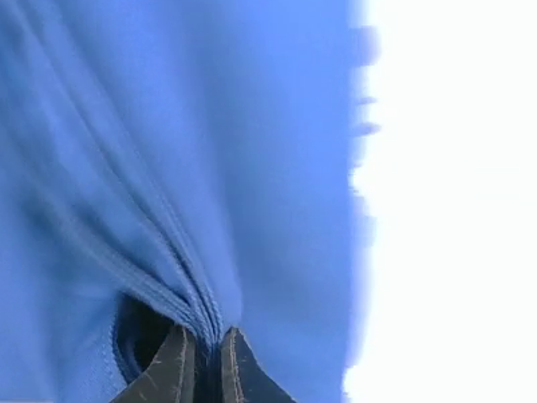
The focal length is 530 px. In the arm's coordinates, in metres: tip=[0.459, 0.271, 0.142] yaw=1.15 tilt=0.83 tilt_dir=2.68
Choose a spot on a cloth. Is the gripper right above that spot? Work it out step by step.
Cloth: at (38, 147)
Spot straight below the gripper: (201, 301)
Offset right in the picture ≈ -0.065 m
Offset up in the picture ≈ 0.066 m
Picture right, in the arm's axes = (cos(yaw), sin(yaw)) = (cos(1.15), sin(1.15)) = (0.408, 0.913)
Picture up, in the arm's axes = (-sin(yaw), cos(yaw)) = (-0.913, 0.408)
Move = offset right × picture right + offset up × picture up = -0.065 × (0.408, 0.913) + 0.066 × (-0.913, 0.408) = (-0.087, -0.032) m
Target = tip + move = (0.459, 0.271) + (-0.087, -0.032) = (0.372, 0.239) m
Distance to move = √((-0.087)² + (-0.032)²) = 0.093 m
Lined up (within 0.02 m)? 0.093 ≥ 0.02, so no
